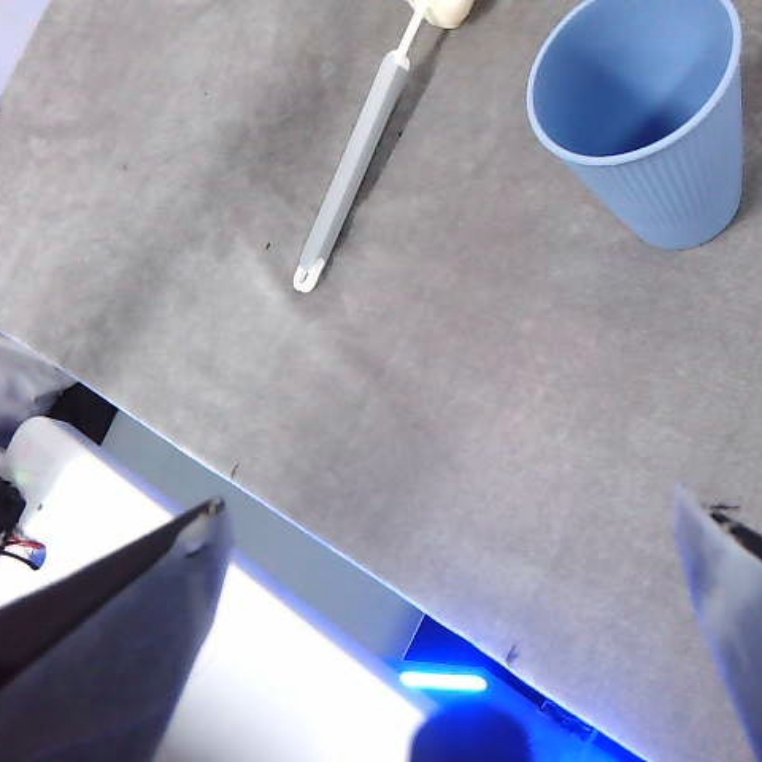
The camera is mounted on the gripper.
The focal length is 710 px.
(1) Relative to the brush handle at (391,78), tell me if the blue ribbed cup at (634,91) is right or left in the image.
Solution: right
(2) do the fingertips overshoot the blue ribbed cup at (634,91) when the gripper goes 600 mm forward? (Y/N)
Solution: Y
